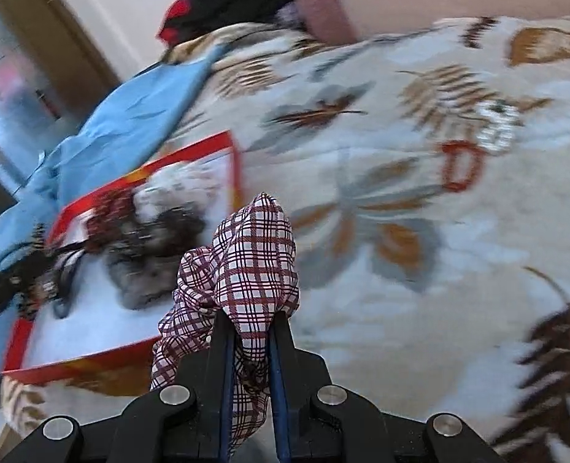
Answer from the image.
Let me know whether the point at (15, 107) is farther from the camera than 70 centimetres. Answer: yes
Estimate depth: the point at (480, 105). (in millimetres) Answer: Maybe 321 millimetres.
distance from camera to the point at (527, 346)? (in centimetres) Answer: Depth: 17 centimetres.
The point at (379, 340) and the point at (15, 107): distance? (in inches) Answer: 49 inches or so.
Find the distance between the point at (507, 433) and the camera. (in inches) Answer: The point at (507, 433) sits about 6 inches away.
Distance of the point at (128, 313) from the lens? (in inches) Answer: That's 12 inches.
